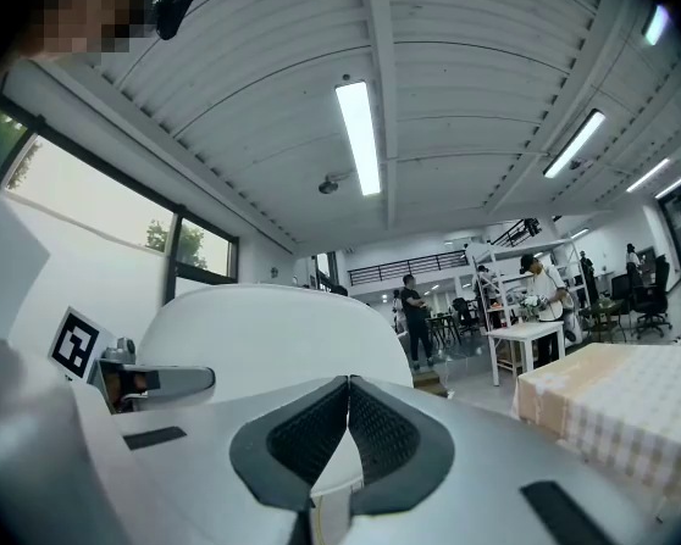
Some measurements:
Operator: Is the point at (507, 345) further back in the scene than the point at (192, 396)? Reply YES or NO.
Robot: YES.
Operator: So how far away from us is the point at (195, 183) in this picture?
Robot: Around 1.48 m.
Operator: Give me the range from the camera to the point at (410, 157).
Robot: Around 1.85 m.
